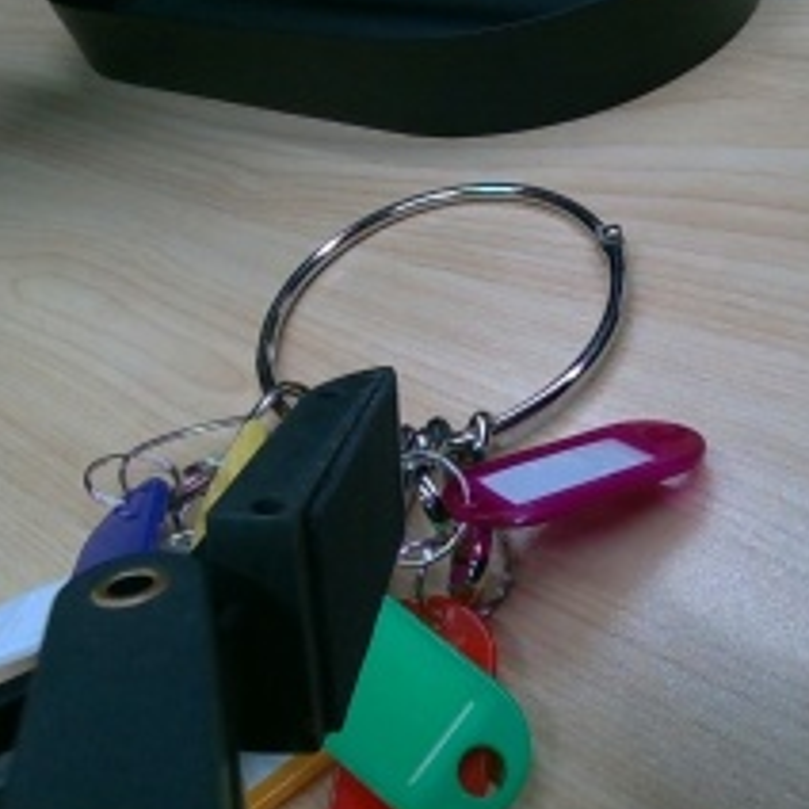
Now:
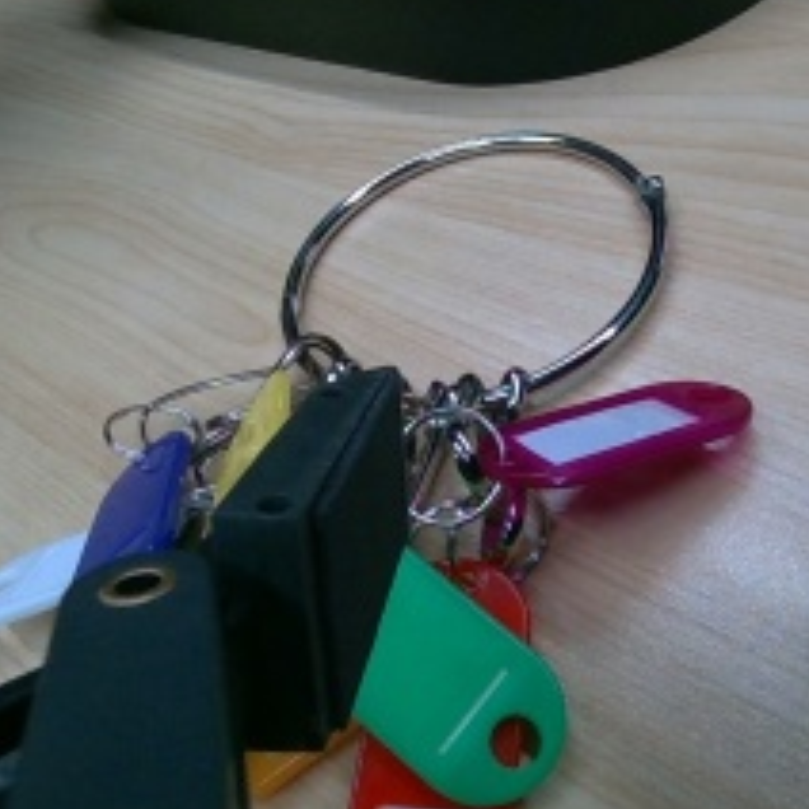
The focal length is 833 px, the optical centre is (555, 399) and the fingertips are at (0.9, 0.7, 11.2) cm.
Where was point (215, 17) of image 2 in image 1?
[192, 72]
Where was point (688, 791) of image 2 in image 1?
out of view
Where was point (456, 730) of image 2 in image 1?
[424, 761]
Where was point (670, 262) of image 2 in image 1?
[629, 306]
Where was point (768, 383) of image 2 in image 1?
[721, 421]
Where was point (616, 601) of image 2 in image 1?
[577, 633]
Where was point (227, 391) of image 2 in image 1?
[204, 437]
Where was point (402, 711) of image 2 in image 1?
[373, 744]
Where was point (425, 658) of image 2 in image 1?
[394, 692]
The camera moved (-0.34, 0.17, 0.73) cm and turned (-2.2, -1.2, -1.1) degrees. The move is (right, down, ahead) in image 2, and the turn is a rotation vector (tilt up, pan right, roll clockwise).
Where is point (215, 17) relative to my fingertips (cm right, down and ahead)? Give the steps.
Match in image 1: (192, 72)
Lens distortion: small, but the point shifts too little to triangulate reliably
Depth by eye: about 26.9 cm
Right of the camera: about -11.1 cm
Down from the camera: about -12.5 cm
From the fingertips = (right, down, depth) - fingertips = (-11.1, -12.5, 26.9) - (0.9, 0.7, 11.2) = (-12.0, -13.2, 15.7) cm
Would closing now pinch that exact spot? no
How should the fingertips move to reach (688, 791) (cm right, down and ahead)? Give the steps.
Match in image 1: out of view, so can't triangulate
Depth by eye: about 10.7 cm
Right of the camera = (x - centre x) * depth / focal length = (688 - 555) * 10.7 / 833 = 1.7 cm
Down from the camera = (y - centre y) * depth / focal length = (791 - 399) * 10.7 / 833 = 5.0 cm
From the fingertips = (right, down, depth) - fingertips = (1.7, 5.0, 10.7) - (0.9, 0.7, 11.2) = (0.8, 4.3, -0.5) cm
Would closing now pinch that exact spot? no
